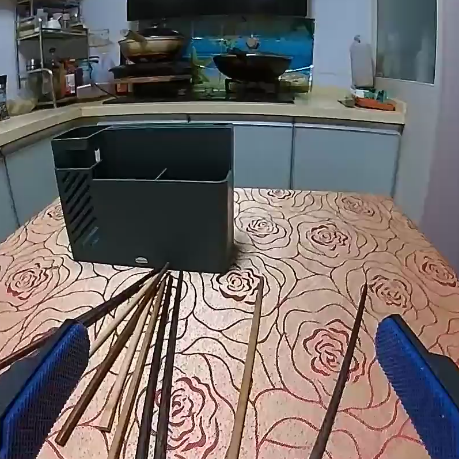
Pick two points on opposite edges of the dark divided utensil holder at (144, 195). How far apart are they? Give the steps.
True span ≈ 16.9 cm
Edges: (142, 125), (142, 266)
Span in the image = 266 - 125 = 141 px
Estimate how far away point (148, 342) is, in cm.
30.6
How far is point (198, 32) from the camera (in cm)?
155.7
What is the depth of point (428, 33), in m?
0.82
